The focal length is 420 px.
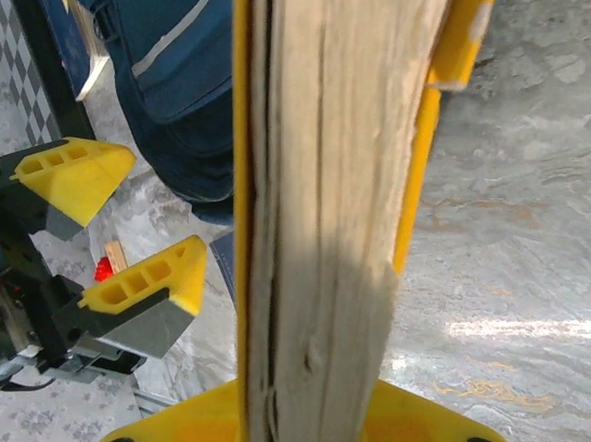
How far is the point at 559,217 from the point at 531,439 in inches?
5.39

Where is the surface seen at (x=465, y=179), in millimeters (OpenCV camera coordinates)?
(94, -23, 235)

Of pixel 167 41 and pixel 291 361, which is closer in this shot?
pixel 291 361

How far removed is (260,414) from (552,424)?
0.814ft

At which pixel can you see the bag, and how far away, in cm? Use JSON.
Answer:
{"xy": [176, 68], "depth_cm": 30.2}

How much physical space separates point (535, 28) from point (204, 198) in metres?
0.21

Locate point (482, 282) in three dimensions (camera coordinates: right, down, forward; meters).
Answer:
(0.108, 0.035, 0.243)

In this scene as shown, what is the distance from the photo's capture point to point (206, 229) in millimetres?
451

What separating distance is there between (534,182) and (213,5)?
202mm

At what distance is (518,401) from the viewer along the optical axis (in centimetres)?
24.5

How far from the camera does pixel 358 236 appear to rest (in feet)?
0.17

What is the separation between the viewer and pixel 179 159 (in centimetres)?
33.1

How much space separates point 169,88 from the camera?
1.035ft

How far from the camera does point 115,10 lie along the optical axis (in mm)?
357

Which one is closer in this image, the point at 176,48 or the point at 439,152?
the point at 439,152

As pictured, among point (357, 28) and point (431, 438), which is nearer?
point (357, 28)

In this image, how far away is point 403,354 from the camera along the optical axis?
29.9 cm

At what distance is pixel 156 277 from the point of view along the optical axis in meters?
0.20
